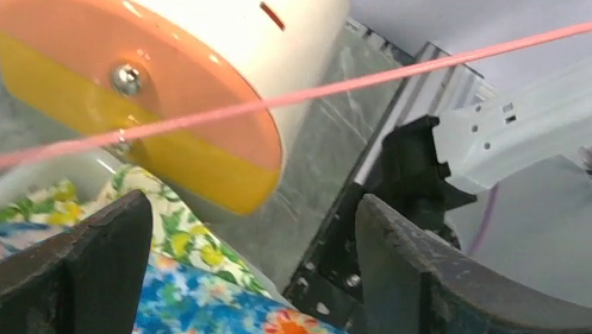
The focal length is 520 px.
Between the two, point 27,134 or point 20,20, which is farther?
point 27,134

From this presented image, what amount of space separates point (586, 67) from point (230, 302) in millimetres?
294

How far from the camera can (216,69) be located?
0.949ft

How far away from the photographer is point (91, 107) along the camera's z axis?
0.362m

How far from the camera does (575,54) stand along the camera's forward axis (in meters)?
0.642

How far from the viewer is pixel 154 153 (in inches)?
14.98

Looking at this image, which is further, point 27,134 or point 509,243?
point 509,243

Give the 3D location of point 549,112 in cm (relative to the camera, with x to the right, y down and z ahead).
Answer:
(17.9, -3.9, 36.8)

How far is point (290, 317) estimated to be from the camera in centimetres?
35.0

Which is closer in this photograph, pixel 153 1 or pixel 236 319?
pixel 153 1

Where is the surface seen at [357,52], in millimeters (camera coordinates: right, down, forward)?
(82, -152, 682)

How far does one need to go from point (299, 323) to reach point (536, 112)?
8.89 inches

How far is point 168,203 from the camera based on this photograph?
375 millimetres

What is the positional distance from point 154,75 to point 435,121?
0.820ft

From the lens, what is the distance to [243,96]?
300 mm

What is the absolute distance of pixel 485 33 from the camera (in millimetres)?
677

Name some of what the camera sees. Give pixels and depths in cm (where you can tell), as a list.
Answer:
- drum (188, 8): 28.7 cm
- bin (26, 187): 36.8 cm
- pink wire hanger (247, 107)

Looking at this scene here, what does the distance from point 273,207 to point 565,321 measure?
47.8 centimetres
